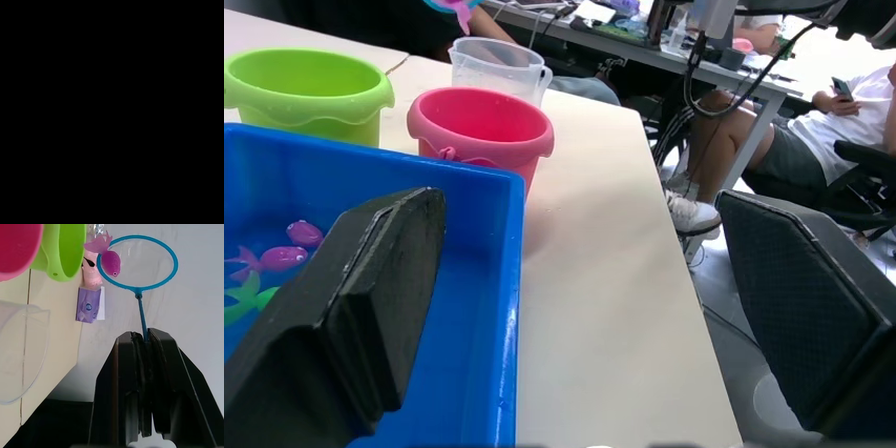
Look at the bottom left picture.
* **distance camera to the pink fish @ (108, 258):** 164 mm
* **camera range to the spot at (23, 298):** 339 mm
* **sensor-to-spot at (73, 302) distance:** 604 mm
* **camera depth of the spot at (128, 360):** 67 mm
* **estimated depth of the spot at (160, 331):** 82 mm
